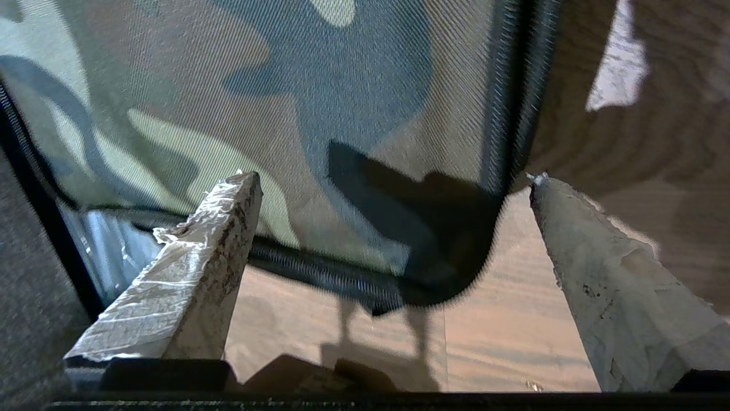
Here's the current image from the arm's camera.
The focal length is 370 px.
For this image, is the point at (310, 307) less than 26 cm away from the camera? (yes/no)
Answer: no
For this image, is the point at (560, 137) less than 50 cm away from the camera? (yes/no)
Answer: yes
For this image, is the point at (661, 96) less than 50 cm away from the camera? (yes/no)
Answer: yes
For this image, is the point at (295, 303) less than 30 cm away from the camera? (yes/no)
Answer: no
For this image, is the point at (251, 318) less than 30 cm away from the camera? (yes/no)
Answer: no
